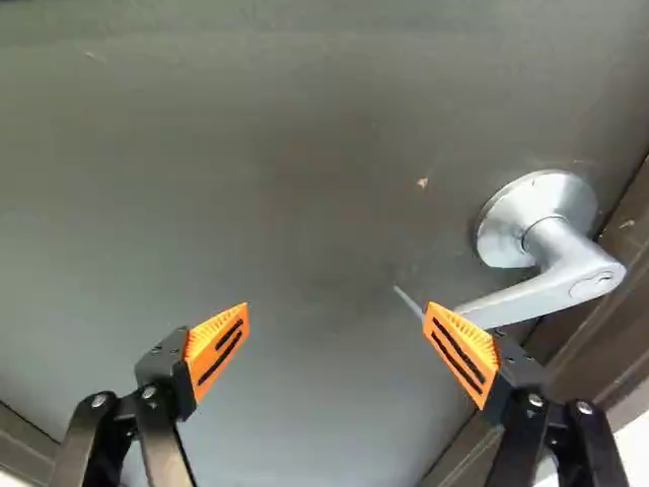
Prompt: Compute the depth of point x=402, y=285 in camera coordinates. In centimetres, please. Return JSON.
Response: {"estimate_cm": 23.6}

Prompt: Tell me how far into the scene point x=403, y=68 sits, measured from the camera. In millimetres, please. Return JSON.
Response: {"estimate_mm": 145}

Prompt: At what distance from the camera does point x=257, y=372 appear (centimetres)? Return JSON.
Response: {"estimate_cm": 32.9}

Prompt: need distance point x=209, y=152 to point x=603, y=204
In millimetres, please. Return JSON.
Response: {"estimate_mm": 305}

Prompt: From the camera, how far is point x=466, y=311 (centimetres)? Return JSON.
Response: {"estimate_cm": 16.3}

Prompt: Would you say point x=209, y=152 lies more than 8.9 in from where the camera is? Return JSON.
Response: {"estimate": false}

